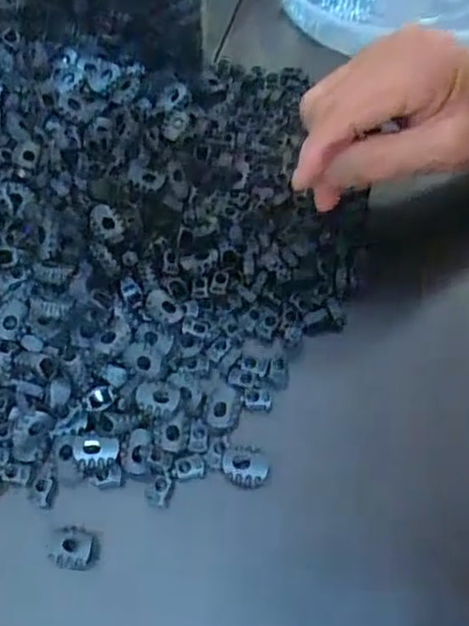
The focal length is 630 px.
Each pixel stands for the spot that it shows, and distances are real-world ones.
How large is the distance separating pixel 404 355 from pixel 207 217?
0.135 meters

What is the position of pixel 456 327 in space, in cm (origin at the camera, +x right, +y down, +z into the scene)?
(12.1, 0.8, 35.3)

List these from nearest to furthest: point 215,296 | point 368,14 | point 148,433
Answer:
point 148,433 < point 215,296 < point 368,14

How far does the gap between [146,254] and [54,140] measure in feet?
0.285

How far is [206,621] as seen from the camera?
342 mm

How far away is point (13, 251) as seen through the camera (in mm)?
313

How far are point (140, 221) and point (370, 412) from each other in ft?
0.539

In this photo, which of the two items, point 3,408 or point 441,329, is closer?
point 3,408

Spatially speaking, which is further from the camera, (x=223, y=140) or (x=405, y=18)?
(x=405, y=18)

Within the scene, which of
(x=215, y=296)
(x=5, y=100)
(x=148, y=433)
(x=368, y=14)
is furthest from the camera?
(x=368, y=14)

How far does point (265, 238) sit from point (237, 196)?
0.113ft

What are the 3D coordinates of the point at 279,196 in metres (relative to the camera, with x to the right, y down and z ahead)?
(0.026, -0.069, 0.371)

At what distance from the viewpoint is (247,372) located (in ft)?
1.053

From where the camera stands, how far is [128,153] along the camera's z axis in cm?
35.0

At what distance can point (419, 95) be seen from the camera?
0.283 m

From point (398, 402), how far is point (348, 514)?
0.222ft

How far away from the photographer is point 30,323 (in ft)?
1.031

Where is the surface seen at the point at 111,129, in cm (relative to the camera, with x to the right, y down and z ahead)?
(-7.0, -10.5, 35.1)

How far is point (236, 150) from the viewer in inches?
15.51

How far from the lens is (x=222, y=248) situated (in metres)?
0.346

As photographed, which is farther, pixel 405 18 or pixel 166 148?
pixel 405 18

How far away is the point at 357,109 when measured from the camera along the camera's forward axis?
0.292m

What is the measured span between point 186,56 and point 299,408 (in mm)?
240
